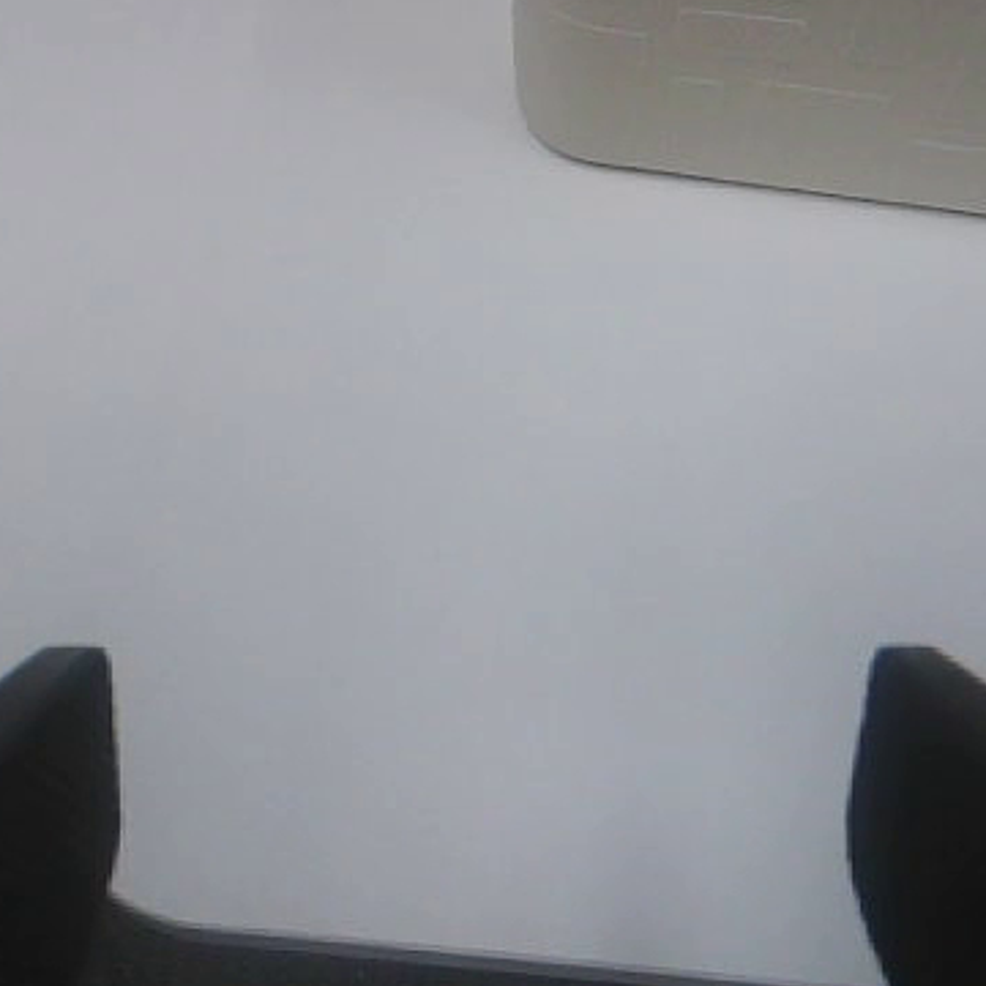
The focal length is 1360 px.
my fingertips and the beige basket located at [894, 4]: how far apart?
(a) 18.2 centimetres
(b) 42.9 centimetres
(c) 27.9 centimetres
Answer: (c) 27.9 centimetres
